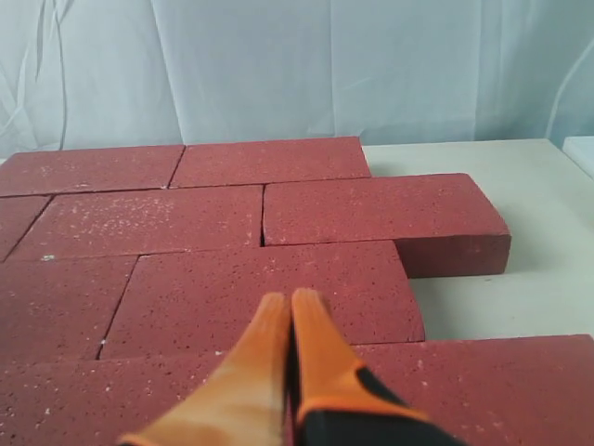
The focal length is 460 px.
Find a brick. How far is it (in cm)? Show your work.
Position in the image: (448, 231)
Edges: (265, 233), (504, 222)
Apparent span = √((504 − 265)² + (233 − 222)²) = 239 px
True span ≈ 23.2 cm
Depth = focal length × true span ÷ apparent span = 460 × 23.2 ÷ 239 = 44.7 cm
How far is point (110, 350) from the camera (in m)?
0.335
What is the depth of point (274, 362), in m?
0.081
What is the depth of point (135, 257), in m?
0.425
